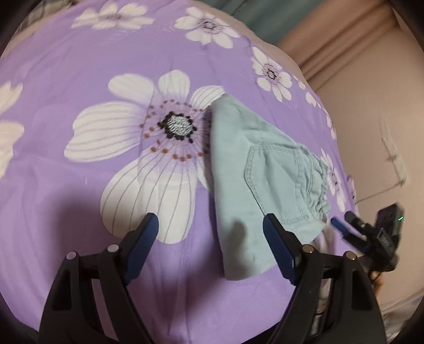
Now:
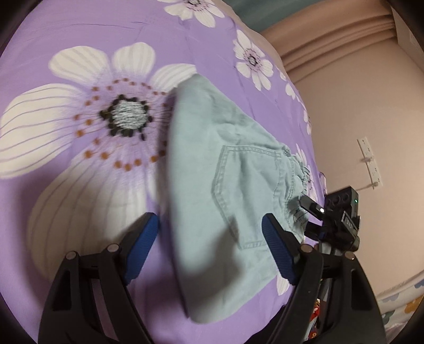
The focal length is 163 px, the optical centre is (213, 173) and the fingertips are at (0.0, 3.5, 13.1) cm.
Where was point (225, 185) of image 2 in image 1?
[253, 172]
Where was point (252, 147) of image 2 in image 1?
[274, 147]
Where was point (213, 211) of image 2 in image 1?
[246, 189]
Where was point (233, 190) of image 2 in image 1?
[260, 177]
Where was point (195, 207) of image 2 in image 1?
[232, 185]
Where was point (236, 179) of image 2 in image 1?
[262, 170]
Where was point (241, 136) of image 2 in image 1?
[264, 138]
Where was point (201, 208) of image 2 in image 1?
[236, 187]
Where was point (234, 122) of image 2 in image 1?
[258, 129]
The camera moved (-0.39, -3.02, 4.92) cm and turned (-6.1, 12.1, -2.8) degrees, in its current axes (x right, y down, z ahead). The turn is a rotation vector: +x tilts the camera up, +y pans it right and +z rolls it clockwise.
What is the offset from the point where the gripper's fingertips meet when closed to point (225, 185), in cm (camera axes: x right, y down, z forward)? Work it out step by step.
Match in image 1: (253, 172)
Lens distortion: small
With the camera's turn undone = (253, 172) rotated by (6.1, -12.1, 2.8) degrees = (218, 156)
Shift in y = 156 − 185 = -29 px
Pixels from centre = 156 − 173 = -17 px
Depth = (focal length × move down − pixels from centre × move ahead) ÷ shift = (163 × (-3.02) − (-17) × 4.92) ÷ (-29) = (-492.26 − (-83.64)) ÷ (-29) = -408.62 ÷ (-29) = 14.1 cm
Right of the camera = (x − centre x) × depth ÷ focal length = (225 − 213) × 14.1 ÷ 163 = 1.0 cm
Down from the camera = (y − centre y) × depth ÷ focal length = (185 − 173) × 14.1 ÷ 163 = 1.0 cm
From the fingertips = (right, down, depth) − fingertips = (1.0, 1.0, 14.1) − (0.0, 3.5, 13.1) = (1.0, -2.5, 1.0) cm
Between the fingers? no
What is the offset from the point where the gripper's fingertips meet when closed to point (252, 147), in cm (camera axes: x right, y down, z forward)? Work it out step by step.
Match in image 1: (274, 147)
Lens distortion: too large to triangulate
Estimated depth ≈ 17.3 cm
Right of the camera ≈ 4.3 cm
Down from the camera ≈ -2.8 cm
From the fingertips = (right, down, depth) − fingertips = (4.3, -2.8, 17.3) − (0.0, 3.5, 13.1) = (4.3, -6.3, 4.2) cm
Between the fingers? no
